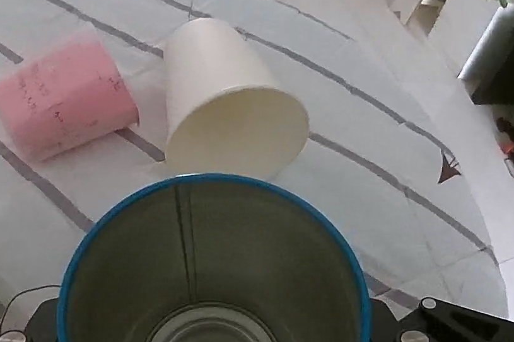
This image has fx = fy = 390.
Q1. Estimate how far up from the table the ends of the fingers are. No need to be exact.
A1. 6 centimetres

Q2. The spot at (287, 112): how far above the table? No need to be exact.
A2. 5 centimetres

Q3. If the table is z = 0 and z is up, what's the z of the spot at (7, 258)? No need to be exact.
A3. 0 centimetres

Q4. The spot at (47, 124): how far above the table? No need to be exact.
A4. 3 centimetres

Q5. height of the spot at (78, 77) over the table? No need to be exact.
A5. 5 centimetres

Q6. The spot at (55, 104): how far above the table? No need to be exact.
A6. 4 centimetres

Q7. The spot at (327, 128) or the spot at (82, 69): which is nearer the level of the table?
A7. the spot at (327, 128)

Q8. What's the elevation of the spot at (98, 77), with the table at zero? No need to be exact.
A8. 5 centimetres

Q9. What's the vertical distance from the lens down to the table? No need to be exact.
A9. 18 centimetres

